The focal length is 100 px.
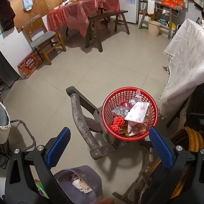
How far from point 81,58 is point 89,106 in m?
0.993

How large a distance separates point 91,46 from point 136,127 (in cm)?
137.8

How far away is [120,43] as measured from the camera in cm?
127.9

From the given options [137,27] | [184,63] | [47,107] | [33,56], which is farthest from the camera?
[137,27]

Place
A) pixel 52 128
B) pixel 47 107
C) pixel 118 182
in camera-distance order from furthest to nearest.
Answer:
pixel 47 107 → pixel 52 128 → pixel 118 182

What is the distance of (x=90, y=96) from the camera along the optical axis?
0.898 m

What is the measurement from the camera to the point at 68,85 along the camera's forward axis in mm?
995

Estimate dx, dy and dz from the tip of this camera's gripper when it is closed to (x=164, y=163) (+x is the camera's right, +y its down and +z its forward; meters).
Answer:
(0.041, 0.021, -0.074)

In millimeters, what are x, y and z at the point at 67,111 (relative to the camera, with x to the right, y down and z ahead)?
(-315, 87, 850)

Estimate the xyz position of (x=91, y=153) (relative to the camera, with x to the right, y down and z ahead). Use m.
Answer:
(-0.027, 0.125, 0.208)

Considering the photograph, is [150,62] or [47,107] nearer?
[47,107]

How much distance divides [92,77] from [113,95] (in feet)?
2.264

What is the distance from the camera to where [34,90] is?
1063mm

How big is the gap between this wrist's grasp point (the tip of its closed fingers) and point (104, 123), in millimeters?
189

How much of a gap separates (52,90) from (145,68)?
3.568 ft

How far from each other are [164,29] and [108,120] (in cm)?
221.6

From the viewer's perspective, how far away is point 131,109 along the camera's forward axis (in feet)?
1.199

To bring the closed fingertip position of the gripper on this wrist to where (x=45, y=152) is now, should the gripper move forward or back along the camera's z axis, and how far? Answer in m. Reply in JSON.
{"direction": "back", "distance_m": 0.067}

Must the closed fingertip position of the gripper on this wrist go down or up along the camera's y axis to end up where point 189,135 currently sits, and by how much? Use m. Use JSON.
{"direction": "down", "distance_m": 0.032}

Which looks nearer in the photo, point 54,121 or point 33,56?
point 54,121

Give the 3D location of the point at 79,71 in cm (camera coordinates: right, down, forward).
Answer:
(-26.1, -35.5, 107.7)

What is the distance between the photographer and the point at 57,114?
851 mm

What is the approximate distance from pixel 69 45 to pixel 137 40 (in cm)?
119.2

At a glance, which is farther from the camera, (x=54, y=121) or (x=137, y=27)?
(x=137, y=27)

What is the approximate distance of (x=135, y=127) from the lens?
360 millimetres

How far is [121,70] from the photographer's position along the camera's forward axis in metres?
1.003

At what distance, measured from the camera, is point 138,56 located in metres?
1.092
